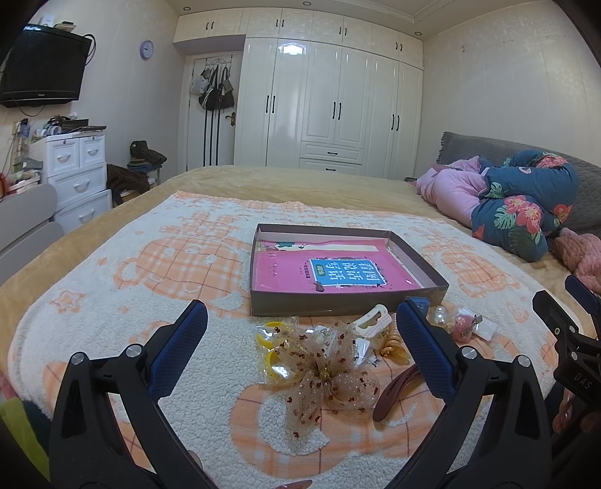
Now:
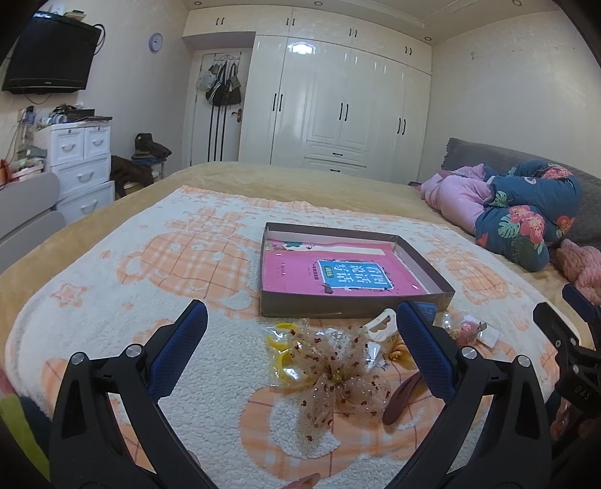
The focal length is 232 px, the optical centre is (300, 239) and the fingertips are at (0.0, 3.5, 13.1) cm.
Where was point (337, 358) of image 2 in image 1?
[323, 355]
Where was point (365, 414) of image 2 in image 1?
[354, 410]
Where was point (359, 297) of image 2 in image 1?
[351, 294]
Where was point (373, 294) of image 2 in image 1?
[366, 290]
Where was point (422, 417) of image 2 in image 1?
[415, 414]
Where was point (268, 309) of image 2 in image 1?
[259, 309]
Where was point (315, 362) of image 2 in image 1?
[301, 359]
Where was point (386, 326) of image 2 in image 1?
[376, 322]
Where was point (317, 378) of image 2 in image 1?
[303, 375]
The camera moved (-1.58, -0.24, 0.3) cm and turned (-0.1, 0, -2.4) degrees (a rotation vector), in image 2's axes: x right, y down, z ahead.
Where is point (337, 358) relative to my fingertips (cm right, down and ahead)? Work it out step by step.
In image 1: (323, 355)
Lens distortion: too large to triangulate
Depth: about 17.8 cm
Right of the camera: about 3.1 cm
Down from the camera: about 10.1 cm
Offset = (right, down, depth) - fingertips = (3.1, 10.1, 17.8) - (0.0, 3.5, 13.1) = (3.1, 6.6, 4.7) cm
Would the fingertips close on that exact spot? no
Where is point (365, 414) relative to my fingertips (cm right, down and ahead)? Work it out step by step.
In image 1: (354, 410)
Lens distortion: too large to triangulate
Depth: about 14.8 cm
Right of the camera: about 5.5 cm
Down from the camera: about 14.6 cm
Offset = (right, down, depth) - fingertips = (5.5, 14.6, 14.8) - (0.0, 3.5, 13.1) = (5.5, 11.1, 1.7) cm
Would the fingertips close on that exact spot? no
